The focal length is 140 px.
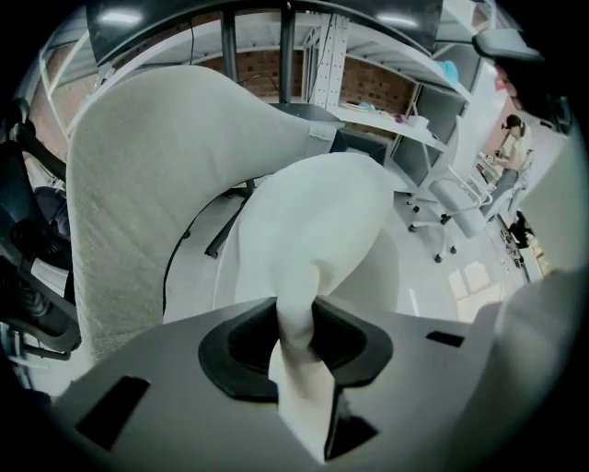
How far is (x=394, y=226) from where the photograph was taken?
87.6 centimetres

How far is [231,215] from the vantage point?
2.753ft

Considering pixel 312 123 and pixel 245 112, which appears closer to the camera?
pixel 245 112

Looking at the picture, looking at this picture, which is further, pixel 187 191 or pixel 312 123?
pixel 312 123

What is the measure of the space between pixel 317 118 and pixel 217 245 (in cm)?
69.9

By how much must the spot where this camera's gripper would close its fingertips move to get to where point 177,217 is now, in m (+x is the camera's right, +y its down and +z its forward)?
(-0.206, -0.081, 0.085)

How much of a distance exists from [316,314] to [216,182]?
0.28m

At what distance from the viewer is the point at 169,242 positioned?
0.18 meters

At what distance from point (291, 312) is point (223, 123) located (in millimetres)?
302

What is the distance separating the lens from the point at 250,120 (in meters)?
0.21

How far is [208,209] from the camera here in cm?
86.1

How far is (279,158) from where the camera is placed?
0.29m

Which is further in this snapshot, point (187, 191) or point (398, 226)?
point (398, 226)

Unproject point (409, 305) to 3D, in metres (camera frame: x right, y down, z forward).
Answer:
(0.638, 0.400, 0.580)

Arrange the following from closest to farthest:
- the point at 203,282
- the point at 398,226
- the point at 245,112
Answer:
the point at 245,112 → the point at 203,282 → the point at 398,226

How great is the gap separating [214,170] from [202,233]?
0.67m

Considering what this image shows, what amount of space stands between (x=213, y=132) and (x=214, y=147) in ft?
0.09

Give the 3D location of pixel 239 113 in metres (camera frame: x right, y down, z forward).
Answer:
(-0.098, -0.220, 0.199)

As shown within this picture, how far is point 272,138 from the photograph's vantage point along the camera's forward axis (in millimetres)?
250

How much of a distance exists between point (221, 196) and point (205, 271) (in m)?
0.55

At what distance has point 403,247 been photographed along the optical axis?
0.78 meters

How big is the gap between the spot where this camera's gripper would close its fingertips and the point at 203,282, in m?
0.71

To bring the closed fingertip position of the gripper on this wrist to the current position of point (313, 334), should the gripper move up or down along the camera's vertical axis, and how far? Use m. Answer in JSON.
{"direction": "down", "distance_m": 0.024}

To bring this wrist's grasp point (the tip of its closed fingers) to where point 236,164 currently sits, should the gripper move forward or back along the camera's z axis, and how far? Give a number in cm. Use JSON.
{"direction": "forward", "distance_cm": 14.8}

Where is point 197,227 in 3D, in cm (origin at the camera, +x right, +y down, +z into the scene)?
(-60.9, -3.7, 78.0)

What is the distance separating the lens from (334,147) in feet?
0.89

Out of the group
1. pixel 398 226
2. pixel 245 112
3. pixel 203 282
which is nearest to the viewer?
pixel 245 112
